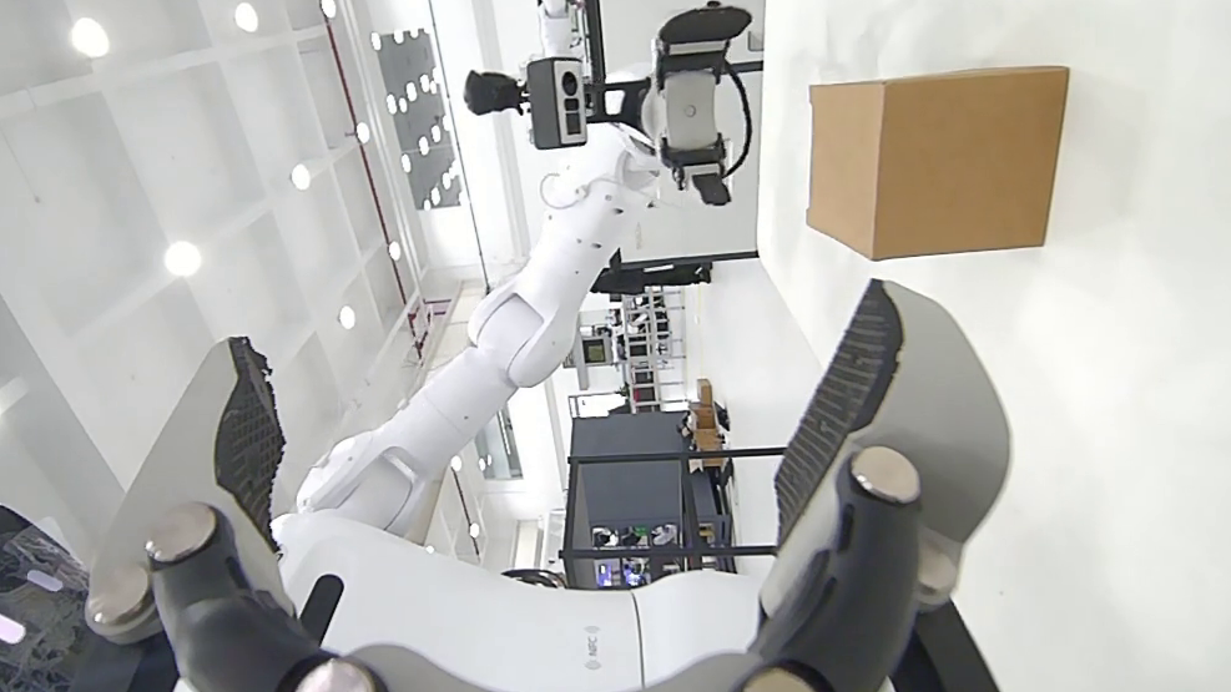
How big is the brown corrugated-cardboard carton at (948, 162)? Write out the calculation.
True size ≈ 11.4 cm
Edge pixels: (811, 174), (1057, 154)
Apparent size = √((1057 - 811)² + (174 - 154)²) = 247 px
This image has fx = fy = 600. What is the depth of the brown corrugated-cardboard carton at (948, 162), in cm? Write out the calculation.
Distance = focal length × true size / apparent size = 600 × 11.4 / 247 = 27.7 cm
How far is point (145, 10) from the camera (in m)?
4.247
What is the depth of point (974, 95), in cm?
25.1
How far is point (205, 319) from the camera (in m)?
4.601
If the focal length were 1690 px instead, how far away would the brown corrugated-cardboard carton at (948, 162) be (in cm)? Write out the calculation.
Distance = focal length × true size / apparent size = 1690 × 11.4 / 247 = 78.0 cm
